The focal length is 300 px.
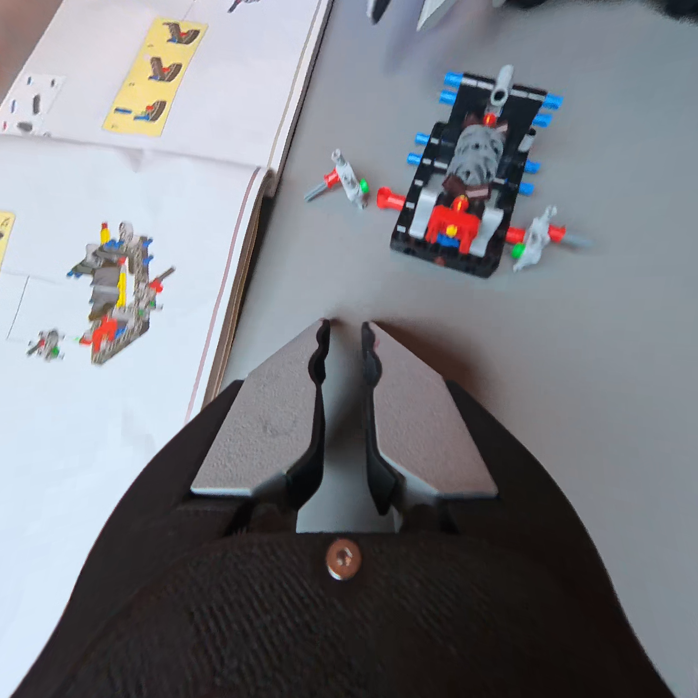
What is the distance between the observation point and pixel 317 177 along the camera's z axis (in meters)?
0.180

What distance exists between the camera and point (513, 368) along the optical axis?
14.8cm

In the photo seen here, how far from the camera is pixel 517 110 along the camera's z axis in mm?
147

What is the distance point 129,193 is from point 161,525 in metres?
0.182

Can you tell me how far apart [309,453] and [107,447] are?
4.93 inches

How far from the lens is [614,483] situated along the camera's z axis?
0.134 m

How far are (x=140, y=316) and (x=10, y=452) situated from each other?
3.40 inches

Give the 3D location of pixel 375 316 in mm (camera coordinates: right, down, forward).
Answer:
(14, -17, 157)

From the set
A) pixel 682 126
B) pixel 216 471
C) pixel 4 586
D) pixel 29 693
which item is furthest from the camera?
pixel 682 126

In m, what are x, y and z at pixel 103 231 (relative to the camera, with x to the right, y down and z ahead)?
(-0.134, -0.064, 0.162)

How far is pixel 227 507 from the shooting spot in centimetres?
6.1

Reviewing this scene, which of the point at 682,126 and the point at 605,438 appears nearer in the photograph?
the point at 605,438

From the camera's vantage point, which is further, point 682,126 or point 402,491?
point 682,126

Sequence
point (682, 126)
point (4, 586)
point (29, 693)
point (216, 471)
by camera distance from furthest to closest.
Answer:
point (682, 126) → point (4, 586) → point (216, 471) → point (29, 693)

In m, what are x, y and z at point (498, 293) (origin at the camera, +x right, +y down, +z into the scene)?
(0.079, -0.029, 0.159)

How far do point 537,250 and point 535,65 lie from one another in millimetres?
152

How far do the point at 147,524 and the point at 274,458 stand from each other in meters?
0.027

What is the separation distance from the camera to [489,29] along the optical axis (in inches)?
8.06

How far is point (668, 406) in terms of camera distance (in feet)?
0.464

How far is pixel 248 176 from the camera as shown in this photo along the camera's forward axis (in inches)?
6.34

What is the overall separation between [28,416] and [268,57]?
25.4 cm

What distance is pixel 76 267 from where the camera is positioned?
0.521 ft

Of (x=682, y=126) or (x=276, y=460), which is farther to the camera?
(x=682, y=126)
